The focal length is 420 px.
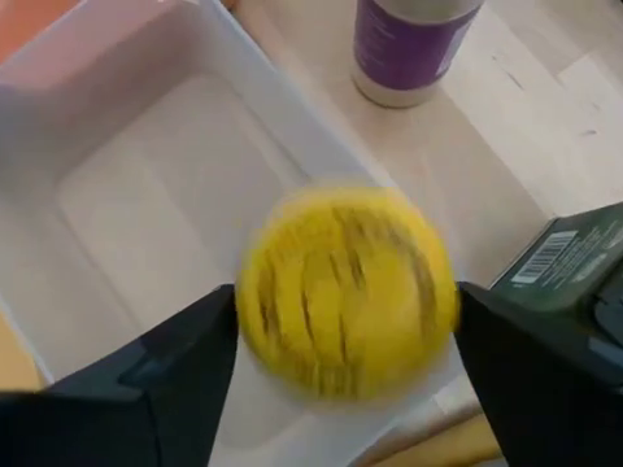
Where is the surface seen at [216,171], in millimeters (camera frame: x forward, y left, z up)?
(213, 48, 31)

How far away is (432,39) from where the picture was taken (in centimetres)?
15.5

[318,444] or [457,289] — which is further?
[318,444]

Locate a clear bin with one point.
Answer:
(83, 195)

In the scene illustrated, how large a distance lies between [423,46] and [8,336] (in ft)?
0.758

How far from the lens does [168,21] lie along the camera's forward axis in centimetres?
18.1

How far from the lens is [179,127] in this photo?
8.50 inches

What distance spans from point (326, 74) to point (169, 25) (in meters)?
0.079

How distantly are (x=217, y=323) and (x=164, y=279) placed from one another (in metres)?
0.133

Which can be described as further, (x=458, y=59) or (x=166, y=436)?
(x=458, y=59)

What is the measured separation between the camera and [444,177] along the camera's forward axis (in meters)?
0.208

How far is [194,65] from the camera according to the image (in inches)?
8.37

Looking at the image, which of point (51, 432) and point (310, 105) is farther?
point (310, 105)

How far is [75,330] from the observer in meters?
0.182

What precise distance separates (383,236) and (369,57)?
0.119 m

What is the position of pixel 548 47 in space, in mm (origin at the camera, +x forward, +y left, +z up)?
(215, -120, 94)

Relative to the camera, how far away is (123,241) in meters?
0.209

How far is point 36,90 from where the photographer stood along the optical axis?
165mm
